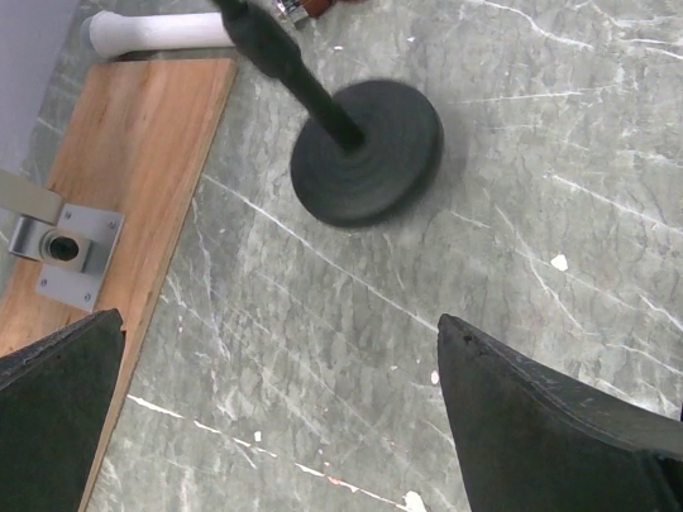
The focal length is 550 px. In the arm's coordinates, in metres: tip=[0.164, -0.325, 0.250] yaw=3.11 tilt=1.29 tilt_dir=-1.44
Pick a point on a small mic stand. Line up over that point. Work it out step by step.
Small mic stand: pixel (364, 170)
Going straight down, the gripper lands at: (472, 407)
Error right in the picture ~ -0.042 m
Error up in the picture ~ 0.149 m
Picture right, in the arm's axes = (cos(yaw), sin(yaw)) = (cos(3.11), sin(3.11)) = (-1.000, 0.032)
Picture up, in the arm's axes = (-sin(yaw), cos(yaw)) = (-0.032, -1.000)
Move = error right * picture right + error up * picture up = -0.042 * (-1.000, 0.032) + 0.149 * (-0.032, -1.000) = (0.037, -0.150) m
Goal = tip + move = (0.164, -0.325) + (0.037, -0.150) = (0.201, -0.475) m
Distance to move = sqrt(0.037**2 + (-0.150)**2) = 0.154 m
Lined up to begin with (within 0.02 m)? 0.154 >= 0.02, so no
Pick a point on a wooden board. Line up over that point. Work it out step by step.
Wooden board: pixel (144, 170)
Going straight down, the gripper lands at: (472, 407)
Error right in the picture ~ -0.289 m
Error up in the picture ~ 0.238 m
Picture right, in the arm's axes = (cos(yaw), sin(yaw)) = (cos(3.11), sin(3.11)) = (-1.000, 0.032)
Picture up, in the arm's axes = (-sin(yaw), cos(yaw)) = (-0.032, -1.000)
Move = error right * picture right + error up * picture up = -0.289 * (-1.000, 0.032) + 0.238 * (-0.032, -1.000) = (0.281, -0.247) m
Goal = tip + move = (0.164, -0.325) + (0.281, -0.247) = (0.445, -0.572) m
Distance to move = sqrt(0.281**2 + (-0.247)**2) = 0.374 m
Lined up to begin with (within 0.02 m)? 0.374 >= 0.02, so no
